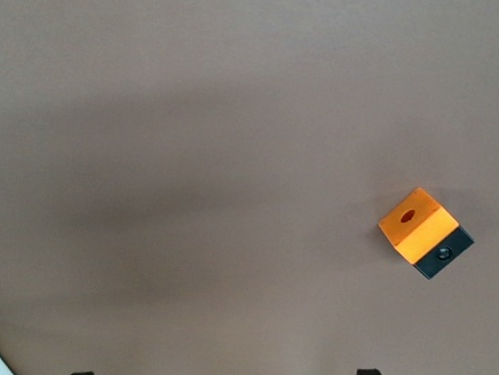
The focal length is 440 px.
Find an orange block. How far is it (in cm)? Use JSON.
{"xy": [419, 221], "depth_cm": 51.3}
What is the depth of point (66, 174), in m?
0.56
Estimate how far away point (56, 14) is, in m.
0.48
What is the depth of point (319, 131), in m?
0.54
